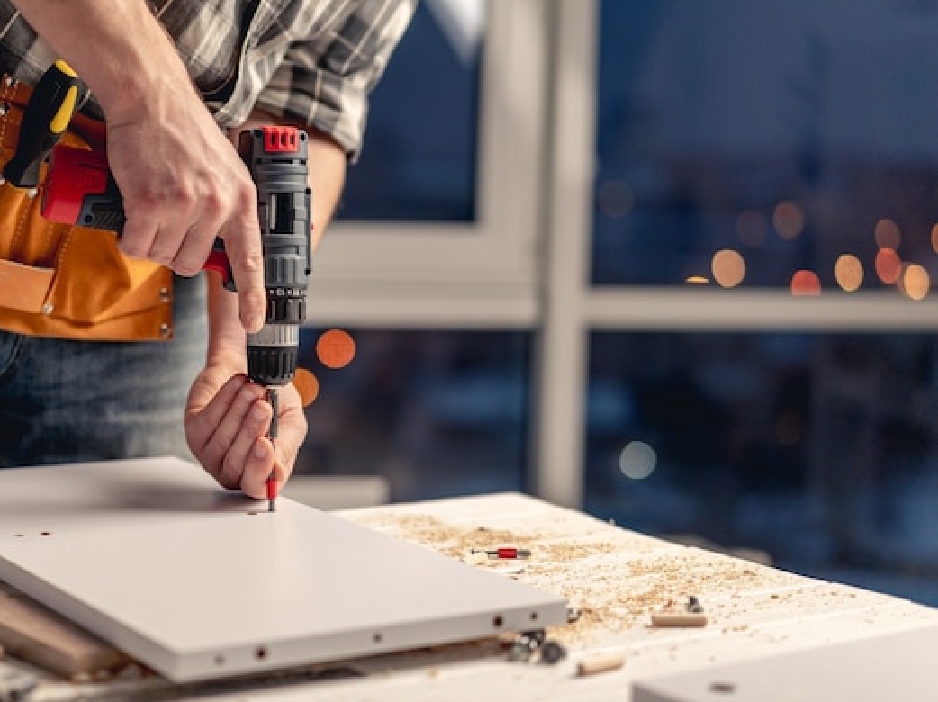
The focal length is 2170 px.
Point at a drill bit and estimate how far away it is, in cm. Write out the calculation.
Pixel: (272, 440)
Edge pixels: (272, 387), (272, 512)
Apparent size = 512 - 387 = 125 px
Physical size: about 8.9 cm
Distance from the camera = focal length * physical size / apparent size = 2170 * 8.9 / 125 = 154.5 cm
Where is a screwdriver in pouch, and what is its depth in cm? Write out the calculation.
Pixel: (44, 123)
Edge pixels: (15, 186), (69, 65)
Apparent size = sqrt((69 - 15)^2 + (186 - 65)^2) = 133 px
Physical size: about 9.2 cm
Distance from the camera = focal length * physical size / apparent size = 2170 * 9.2 / 133 = 150.1 cm
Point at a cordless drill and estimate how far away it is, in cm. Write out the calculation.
Pixel: (279, 238)
Edge pixels: (56, 148), (305, 296)
Apparent size = sqrt((305 - 56)^2 + (296 - 148)^2) = 290 px
Physical size: about 20.3 cm
Distance from the camera = focal length * physical size / apparent size = 2170 * 20.3 / 290 = 151.9 cm
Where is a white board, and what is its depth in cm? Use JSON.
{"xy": [206, 566], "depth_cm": 137.2}
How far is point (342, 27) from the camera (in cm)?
180.1
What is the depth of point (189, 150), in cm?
147.3
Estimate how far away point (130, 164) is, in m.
1.47
